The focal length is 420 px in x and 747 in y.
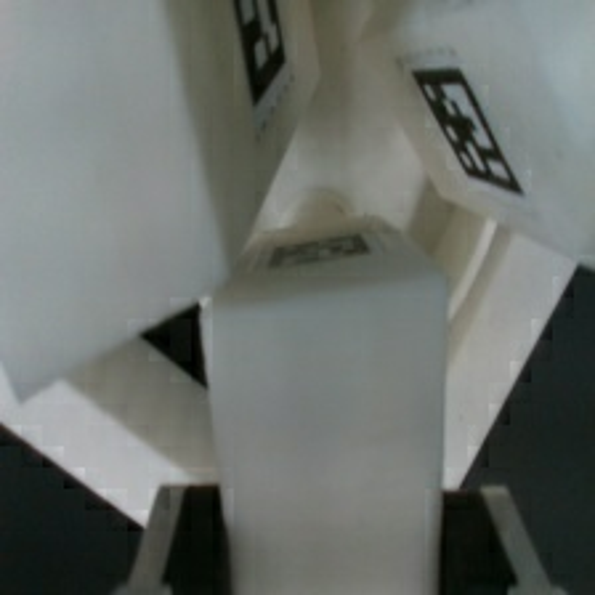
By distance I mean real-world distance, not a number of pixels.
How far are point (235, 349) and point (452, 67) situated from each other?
0.047 m

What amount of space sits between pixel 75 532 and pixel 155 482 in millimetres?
74

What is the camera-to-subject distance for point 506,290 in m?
0.128

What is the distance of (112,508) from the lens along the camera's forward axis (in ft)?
0.623

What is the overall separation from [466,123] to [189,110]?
5.4 cm

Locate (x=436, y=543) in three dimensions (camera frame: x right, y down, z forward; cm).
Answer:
(2.5, 2.6, 7.7)

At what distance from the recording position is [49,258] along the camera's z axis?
6.0 cm

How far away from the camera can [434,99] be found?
89mm

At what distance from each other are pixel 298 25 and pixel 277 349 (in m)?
0.061

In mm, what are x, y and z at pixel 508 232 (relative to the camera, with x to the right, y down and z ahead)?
(61, -10, 123)

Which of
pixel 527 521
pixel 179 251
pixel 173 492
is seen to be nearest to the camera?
pixel 179 251

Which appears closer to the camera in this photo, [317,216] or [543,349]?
[317,216]

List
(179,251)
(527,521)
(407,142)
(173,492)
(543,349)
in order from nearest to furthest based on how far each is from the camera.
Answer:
1. (179,251)
2. (173,492)
3. (407,142)
4. (543,349)
5. (527,521)

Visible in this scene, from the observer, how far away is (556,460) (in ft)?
0.595

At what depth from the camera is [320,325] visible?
0.068m

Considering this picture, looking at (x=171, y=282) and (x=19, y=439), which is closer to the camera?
(x=171, y=282)

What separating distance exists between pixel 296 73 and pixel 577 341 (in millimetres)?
133

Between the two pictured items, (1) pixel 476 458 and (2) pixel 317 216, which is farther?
(1) pixel 476 458

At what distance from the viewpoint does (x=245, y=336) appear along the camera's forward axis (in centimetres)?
6.8

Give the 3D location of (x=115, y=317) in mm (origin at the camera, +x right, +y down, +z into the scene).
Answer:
(-27, 2, 62)

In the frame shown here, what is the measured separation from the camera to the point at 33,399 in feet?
0.460

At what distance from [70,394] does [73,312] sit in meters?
0.090

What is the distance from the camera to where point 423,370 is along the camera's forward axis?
0.070 meters
